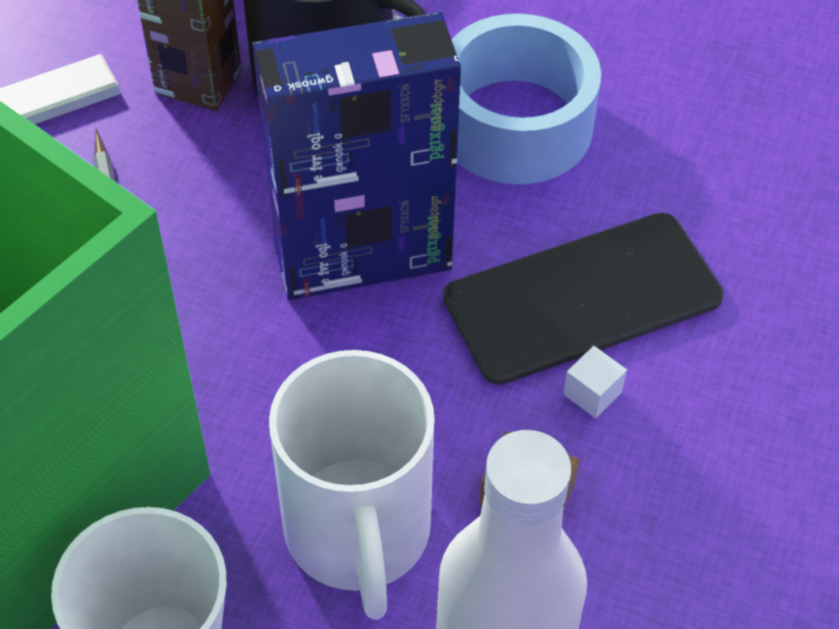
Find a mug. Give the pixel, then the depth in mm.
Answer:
(352, 444), 791 mm

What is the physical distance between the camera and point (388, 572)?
29.84 inches

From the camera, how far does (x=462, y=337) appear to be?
852 mm

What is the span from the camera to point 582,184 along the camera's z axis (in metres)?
0.92

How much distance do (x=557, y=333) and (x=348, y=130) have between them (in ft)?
0.57

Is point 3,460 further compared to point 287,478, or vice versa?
point 287,478

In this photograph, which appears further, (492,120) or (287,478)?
(492,120)

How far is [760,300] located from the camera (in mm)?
872

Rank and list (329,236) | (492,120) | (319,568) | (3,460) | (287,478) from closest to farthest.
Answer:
(3,460)
(287,478)
(319,568)
(329,236)
(492,120)

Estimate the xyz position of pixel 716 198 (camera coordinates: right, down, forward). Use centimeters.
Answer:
(17.8, -6.9, 91.5)

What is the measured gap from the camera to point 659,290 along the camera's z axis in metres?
0.86

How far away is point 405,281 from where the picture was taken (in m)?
0.88

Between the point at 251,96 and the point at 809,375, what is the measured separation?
1.253 feet

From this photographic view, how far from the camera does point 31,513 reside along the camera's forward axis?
2.217 feet

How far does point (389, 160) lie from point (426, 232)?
2.74 inches

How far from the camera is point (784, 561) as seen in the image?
777 millimetres

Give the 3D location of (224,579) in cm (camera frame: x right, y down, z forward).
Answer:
(-8.7, 11.8, 68.0)

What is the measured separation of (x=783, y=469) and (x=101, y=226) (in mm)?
384
